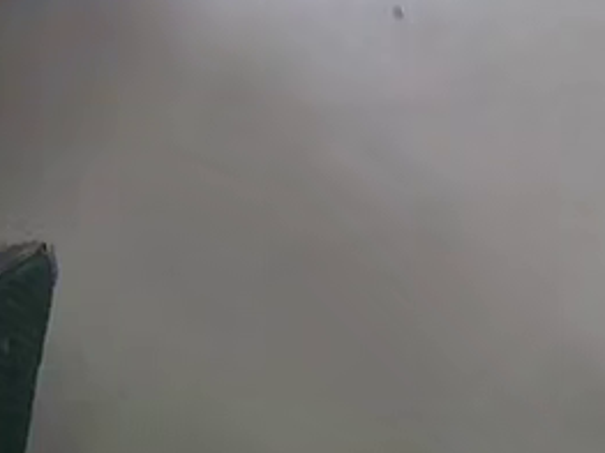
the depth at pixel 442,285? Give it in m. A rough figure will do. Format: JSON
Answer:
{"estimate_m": 0.14}
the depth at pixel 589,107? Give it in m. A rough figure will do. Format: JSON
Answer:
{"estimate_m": 0.17}
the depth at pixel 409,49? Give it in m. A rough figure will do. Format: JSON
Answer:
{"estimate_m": 0.19}
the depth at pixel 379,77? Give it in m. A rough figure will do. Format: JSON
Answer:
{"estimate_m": 0.18}
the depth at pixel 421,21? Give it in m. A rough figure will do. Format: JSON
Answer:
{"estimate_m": 0.19}
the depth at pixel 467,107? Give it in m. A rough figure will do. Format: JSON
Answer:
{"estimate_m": 0.17}
